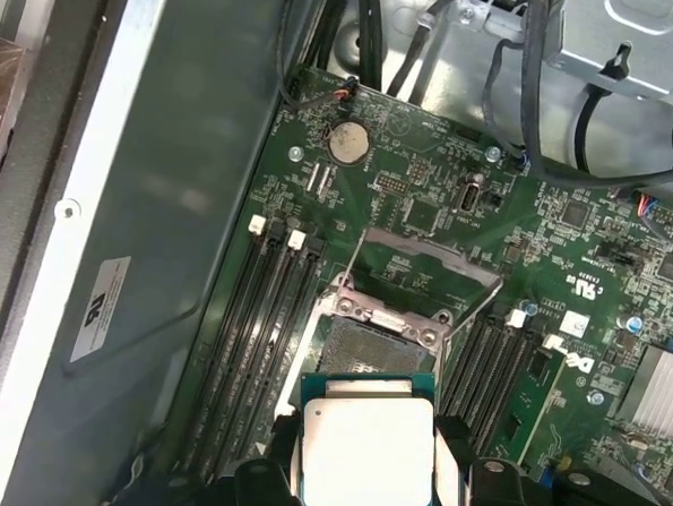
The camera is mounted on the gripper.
**distance the spot at pixel (218,459) and the green motherboard near (434,187)**
roughly 7.4 in

**Give me the depth of the green motherboard near (434,187).**
roughly 9.2 in

**distance camera the spot at pixel (130,453)**
roughly 8.6 in

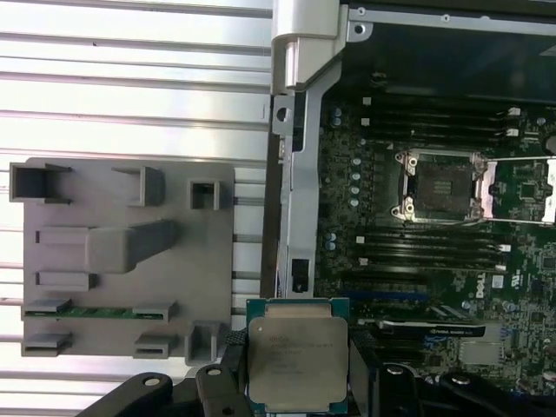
**distance the spot at pixel (485,314) and the thin green strip near (92,311)**
roughly 16.1 in

**Give me the depth of the thin green strip near (92,311).**
roughly 13.7 in

**distance camera the spot at pixel (88,164)**
roughly 14.0 in

